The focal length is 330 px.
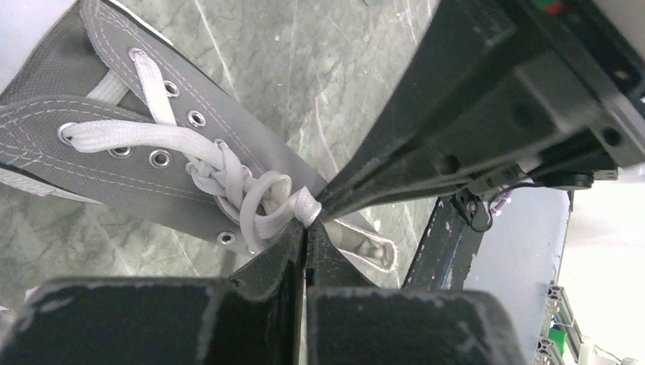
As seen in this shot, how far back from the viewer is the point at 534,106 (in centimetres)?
8.7

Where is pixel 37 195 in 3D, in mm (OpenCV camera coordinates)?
(-128, 5, 146)

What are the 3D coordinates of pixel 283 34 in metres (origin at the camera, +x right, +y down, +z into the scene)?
(-0.028, -0.108, 0.235)

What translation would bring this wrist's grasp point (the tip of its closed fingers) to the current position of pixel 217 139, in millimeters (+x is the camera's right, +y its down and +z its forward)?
(-42, -38, 2)

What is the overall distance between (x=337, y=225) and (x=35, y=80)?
0.15 m

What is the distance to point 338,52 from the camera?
273mm

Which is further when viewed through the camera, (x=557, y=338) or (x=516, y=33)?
(x=557, y=338)

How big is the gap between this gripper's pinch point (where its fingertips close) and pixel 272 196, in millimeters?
23

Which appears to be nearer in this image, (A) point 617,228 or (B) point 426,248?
(B) point 426,248

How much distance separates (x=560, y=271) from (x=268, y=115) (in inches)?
33.34

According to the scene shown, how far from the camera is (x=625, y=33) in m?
0.08

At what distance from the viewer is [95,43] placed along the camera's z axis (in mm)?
122

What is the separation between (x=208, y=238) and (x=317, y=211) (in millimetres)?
63

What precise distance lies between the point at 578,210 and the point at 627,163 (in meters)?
1.24

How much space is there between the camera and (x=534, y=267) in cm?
63.2

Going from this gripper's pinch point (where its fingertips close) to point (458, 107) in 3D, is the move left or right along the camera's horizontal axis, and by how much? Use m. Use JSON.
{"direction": "right", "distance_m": 0.052}

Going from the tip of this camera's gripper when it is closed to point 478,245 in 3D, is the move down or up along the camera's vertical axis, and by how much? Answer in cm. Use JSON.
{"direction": "down", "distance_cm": 6.6}

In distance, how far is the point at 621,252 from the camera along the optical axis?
1160 mm

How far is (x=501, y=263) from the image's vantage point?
20.18 inches

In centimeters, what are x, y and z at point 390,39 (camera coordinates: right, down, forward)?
(6.8, -14.2, 32.1)

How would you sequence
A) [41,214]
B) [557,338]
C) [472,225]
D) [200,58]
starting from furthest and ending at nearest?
[557,338]
[472,225]
[200,58]
[41,214]

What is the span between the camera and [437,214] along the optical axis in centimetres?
38.2

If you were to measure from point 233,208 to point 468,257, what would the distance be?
1.224 ft

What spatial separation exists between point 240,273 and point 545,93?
0.301 feet

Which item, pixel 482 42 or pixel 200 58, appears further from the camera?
pixel 200 58

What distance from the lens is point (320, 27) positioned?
0.26 metres

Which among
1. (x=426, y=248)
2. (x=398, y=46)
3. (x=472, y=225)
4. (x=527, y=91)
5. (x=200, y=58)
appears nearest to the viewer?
(x=527, y=91)
